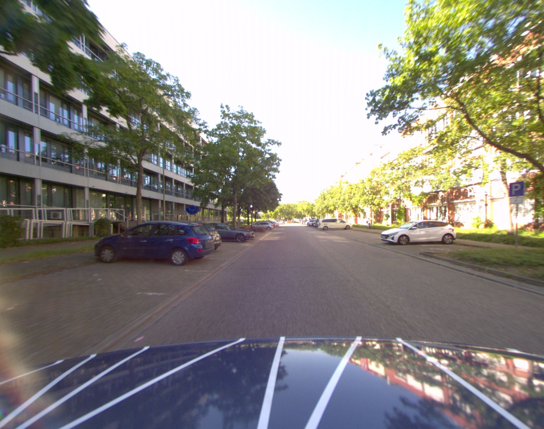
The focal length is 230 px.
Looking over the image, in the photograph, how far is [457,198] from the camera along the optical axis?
74.9 ft

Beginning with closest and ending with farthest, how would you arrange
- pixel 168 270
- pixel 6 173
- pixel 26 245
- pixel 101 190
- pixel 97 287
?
pixel 97 287 < pixel 168 270 < pixel 26 245 < pixel 6 173 < pixel 101 190

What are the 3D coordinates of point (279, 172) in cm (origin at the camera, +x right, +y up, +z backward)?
(68, 326, -1781)

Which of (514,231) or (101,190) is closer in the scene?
(514,231)

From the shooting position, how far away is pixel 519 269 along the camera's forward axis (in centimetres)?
598

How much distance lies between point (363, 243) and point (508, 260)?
29.6 feet

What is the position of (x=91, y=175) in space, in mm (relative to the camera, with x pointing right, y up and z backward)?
(-16908, 3646, -22388)

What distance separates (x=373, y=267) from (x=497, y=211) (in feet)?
64.0

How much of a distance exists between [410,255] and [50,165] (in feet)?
84.4

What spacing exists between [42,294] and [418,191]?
35243 millimetres

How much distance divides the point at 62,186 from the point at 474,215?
3694 cm

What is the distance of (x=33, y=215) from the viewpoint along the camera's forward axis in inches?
565

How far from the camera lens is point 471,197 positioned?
21058mm

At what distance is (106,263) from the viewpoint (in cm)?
799

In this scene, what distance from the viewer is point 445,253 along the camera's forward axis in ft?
31.5

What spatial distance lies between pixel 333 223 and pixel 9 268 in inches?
1295

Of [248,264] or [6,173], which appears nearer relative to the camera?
[248,264]

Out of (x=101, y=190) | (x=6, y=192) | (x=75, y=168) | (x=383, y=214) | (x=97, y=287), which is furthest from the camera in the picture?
(x=383, y=214)

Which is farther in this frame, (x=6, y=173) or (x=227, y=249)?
(x=6, y=173)

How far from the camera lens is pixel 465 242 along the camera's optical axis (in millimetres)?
13655

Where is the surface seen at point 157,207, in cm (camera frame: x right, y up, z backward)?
(-1601, 95, -3276)

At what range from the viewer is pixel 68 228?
16.4 meters

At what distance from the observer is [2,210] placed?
507 inches
